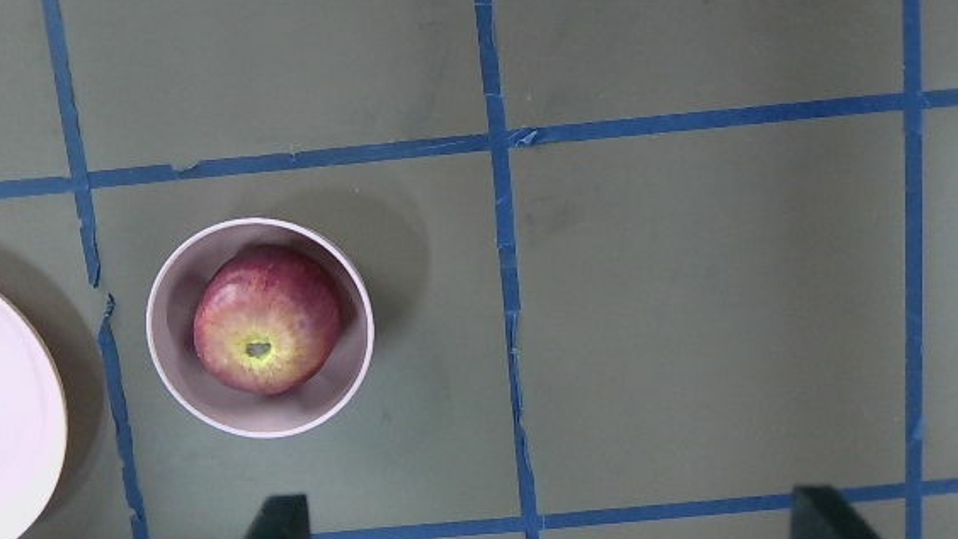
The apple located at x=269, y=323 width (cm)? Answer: 7.3 centimetres.
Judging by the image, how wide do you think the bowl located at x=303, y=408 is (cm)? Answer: 12.0 centimetres.
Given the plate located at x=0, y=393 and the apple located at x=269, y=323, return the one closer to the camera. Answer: The apple.
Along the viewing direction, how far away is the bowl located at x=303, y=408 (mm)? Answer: 440 millimetres.
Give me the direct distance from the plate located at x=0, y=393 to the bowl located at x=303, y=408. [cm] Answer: 19.3 centimetres.
